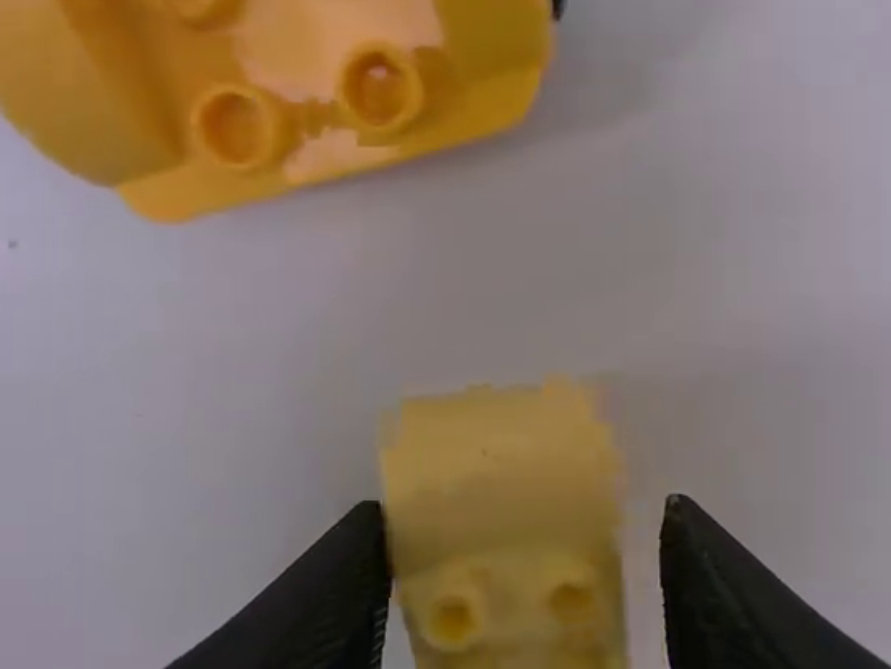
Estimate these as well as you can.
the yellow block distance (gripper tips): 1.6 cm
